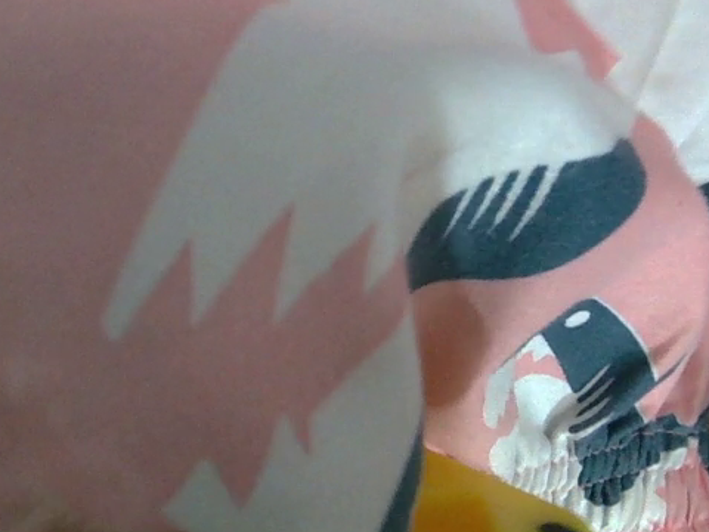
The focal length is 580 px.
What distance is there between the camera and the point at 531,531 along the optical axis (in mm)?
62

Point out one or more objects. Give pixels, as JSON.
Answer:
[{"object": "pink garment", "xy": [81, 188]}]

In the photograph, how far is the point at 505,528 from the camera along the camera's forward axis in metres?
0.064

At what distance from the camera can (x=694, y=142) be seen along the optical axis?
16.0cm

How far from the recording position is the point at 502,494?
0.070 metres

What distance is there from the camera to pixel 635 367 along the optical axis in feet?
0.452

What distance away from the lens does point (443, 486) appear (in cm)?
7.3
